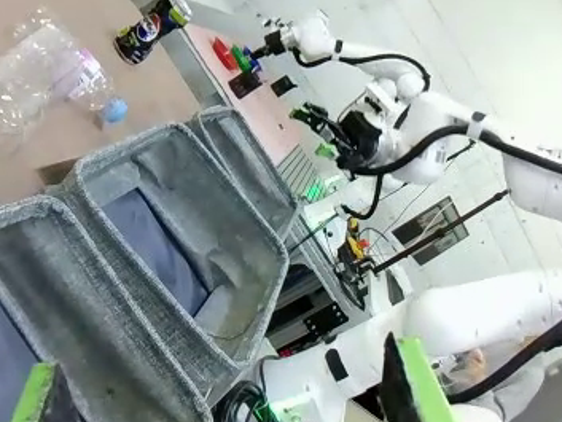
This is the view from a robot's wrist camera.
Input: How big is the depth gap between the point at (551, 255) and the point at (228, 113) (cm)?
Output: 247.5
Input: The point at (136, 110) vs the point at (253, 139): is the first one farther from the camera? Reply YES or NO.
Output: NO
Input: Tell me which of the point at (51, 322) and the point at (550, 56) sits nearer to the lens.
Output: point at (51, 322)
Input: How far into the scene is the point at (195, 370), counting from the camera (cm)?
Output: 45.1
